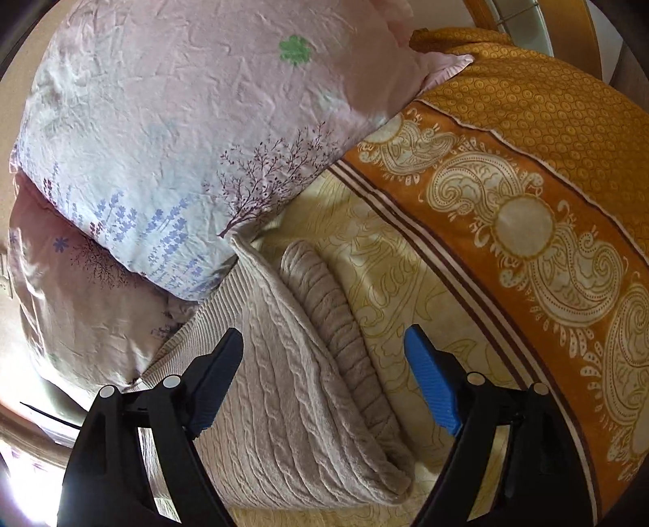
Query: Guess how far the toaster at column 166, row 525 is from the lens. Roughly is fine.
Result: toaster not found
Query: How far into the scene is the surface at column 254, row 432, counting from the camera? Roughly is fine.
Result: 14 cm
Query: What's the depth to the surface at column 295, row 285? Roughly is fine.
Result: 16 cm
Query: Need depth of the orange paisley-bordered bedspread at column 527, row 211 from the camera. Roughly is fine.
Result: 11 cm
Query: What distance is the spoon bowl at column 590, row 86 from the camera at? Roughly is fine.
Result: can't see any spoon bowl
